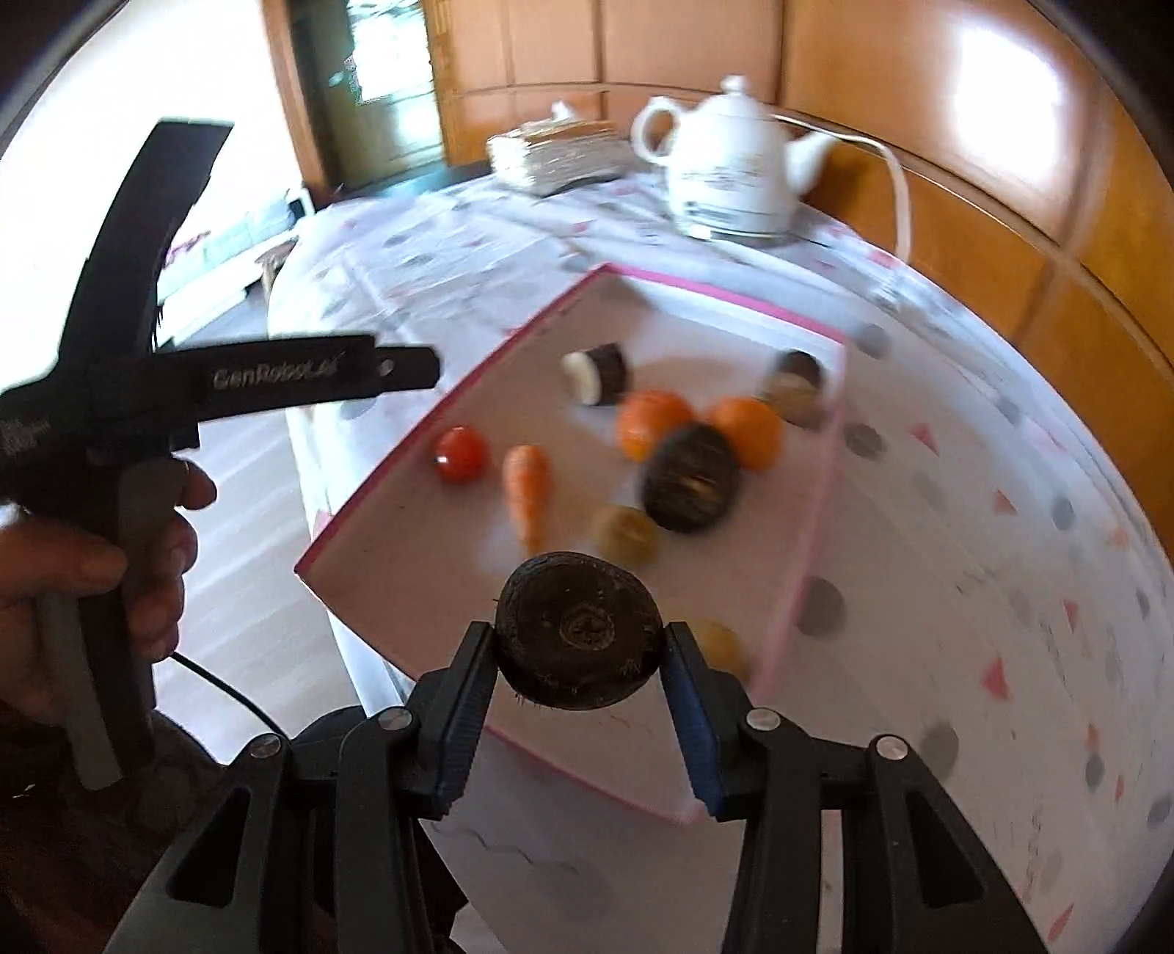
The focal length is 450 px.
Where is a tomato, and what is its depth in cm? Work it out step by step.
Location: (461, 453)
Edges: (454, 427), (467, 483)
Size in pixels = √((467 − 454)² + (483 − 427)²) = 57 px
Physical size ≈ 2.8 cm
Depth = focal length × physical size ÷ size in pixels = 450 × 2.8 ÷ 57 = 22.1 cm
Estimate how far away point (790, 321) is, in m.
0.26
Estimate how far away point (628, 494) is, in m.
0.21
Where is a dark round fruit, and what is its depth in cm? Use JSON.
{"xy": [579, 630], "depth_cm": 10.3}
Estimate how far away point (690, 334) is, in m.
0.28
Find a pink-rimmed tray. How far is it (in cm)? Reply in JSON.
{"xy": [746, 563], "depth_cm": 19.0}
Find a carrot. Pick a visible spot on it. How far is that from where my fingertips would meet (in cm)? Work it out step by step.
Where the fingertips would meet: pixel (580, 637), depth ≈ 12.9 cm
Carrot: pixel (529, 487), depth ≈ 19.8 cm
Forward = object depth − fingertip depth = 19.8 − 12.9 = 6.9 cm
Right of the fingertips ≈ -2.2 cm
Down from the fingertips ≈ -4.8 cm
Distance = √(forward² + right² + down²) = √(6.9² + (-2.2)² + (-4.8)²) = 8.7 cm
